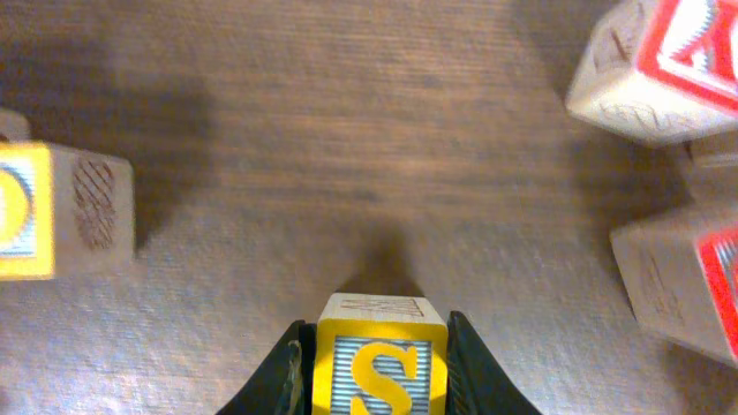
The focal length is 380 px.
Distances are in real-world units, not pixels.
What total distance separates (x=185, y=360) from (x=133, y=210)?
0.161 feet

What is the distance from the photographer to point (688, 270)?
8.8cm

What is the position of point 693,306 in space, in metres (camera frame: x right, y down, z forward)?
(0.079, 0.024, 0.090)

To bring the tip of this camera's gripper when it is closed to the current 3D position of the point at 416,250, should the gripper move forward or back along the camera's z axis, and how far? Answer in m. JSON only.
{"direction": "forward", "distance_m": 0.020}

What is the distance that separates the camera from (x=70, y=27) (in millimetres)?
116

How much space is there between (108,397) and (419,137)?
0.409ft

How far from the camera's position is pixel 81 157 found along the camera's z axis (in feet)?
0.312

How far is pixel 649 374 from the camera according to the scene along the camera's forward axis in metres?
0.115

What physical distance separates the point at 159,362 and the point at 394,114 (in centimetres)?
10.6

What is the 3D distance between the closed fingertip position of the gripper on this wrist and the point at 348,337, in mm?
21

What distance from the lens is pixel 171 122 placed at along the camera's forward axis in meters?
0.116

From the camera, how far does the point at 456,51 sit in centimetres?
11.7

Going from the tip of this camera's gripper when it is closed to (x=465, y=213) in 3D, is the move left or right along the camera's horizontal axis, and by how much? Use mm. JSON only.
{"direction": "right", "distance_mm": 31}

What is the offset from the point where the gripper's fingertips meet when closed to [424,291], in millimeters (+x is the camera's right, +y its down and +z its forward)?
(18, -8, 20)

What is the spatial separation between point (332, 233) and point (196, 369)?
0.059 metres

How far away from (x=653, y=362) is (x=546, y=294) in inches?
1.56

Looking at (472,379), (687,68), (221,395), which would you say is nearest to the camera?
(472,379)

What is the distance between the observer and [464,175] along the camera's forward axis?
116 mm

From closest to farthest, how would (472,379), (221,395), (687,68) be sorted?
(472,379) → (687,68) → (221,395)

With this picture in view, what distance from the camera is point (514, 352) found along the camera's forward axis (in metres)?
0.115

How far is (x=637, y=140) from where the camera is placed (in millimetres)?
116

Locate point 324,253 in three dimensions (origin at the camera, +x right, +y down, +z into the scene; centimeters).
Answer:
(-1.4, 1.4, 11.6)

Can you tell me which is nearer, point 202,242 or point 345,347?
point 345,347

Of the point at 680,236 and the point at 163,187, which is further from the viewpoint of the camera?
the point at 163,187

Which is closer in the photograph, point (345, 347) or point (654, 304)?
point (345, 347)

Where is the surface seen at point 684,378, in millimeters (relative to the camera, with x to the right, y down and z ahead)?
(98, 53, 115)

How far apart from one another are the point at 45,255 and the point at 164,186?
0.036 meters
